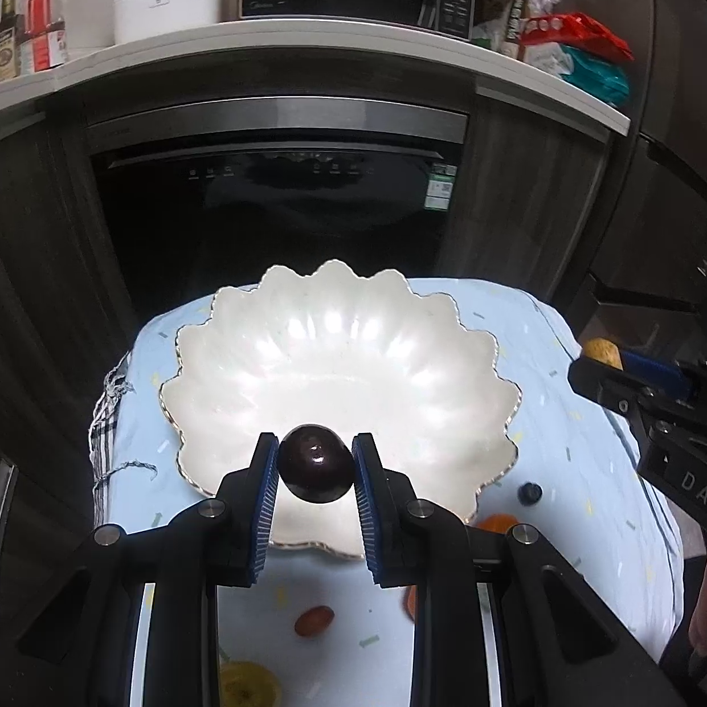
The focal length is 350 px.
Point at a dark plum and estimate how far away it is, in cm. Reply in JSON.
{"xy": [315, 470], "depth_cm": 10.5}
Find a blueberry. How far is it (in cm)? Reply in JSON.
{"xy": [528, 493], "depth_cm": 24.5}
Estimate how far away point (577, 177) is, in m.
0.45
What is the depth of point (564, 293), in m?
0.63
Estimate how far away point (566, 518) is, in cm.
23.1
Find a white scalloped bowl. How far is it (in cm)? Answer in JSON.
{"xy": [335, 365], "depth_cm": 34.2}
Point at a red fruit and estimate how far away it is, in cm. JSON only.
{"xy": [314, 621], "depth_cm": 18.2}
